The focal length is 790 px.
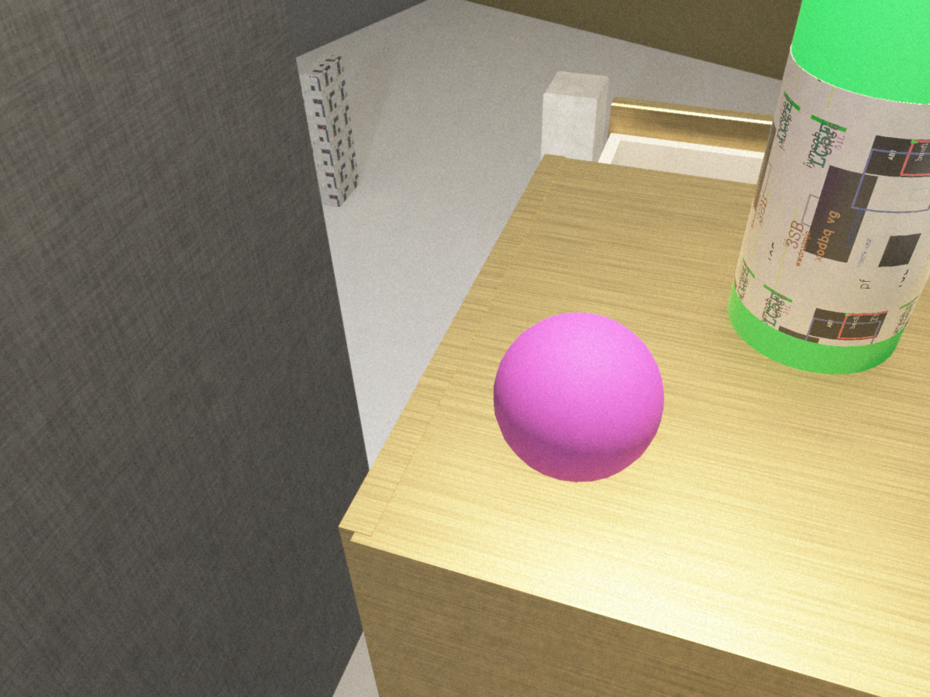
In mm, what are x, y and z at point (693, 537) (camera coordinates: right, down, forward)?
(74, 62, 256)

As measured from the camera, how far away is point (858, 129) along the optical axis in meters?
0.25

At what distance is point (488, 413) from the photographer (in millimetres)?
300

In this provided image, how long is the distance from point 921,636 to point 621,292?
0.576ft

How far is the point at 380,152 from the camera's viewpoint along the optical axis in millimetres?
3022

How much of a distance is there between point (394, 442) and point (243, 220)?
65.5cm

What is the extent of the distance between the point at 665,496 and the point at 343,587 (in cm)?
124.3

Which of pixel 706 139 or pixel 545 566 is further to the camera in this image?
pixel 706 139

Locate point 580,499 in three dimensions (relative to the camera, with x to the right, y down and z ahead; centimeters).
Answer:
(4.0, 5.2, 26.9)

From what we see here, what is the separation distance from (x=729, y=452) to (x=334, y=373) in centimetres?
95.7

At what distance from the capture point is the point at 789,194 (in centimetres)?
27.6

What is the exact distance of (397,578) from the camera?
10.46 inches

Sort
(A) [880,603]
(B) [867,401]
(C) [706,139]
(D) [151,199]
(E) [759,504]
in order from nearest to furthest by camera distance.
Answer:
(A) [880,603]
(E) [759,504]
(B) [867,401]
(C) [706,139]
(D) [151,199]

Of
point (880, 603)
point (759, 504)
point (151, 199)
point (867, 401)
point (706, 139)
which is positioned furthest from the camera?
point (151, 199)

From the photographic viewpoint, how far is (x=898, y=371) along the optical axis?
0.31 meters

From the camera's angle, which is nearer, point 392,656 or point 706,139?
point 392,656

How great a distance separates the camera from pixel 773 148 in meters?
0.28

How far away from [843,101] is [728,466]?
0.12m

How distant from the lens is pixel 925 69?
8.99 inches

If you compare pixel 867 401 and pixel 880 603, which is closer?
pixel 880 603

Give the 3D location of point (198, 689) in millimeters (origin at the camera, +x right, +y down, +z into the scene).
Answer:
(-336, 431, 995)

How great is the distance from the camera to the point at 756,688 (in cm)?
23.5

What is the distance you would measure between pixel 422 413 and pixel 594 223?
0.495 feet
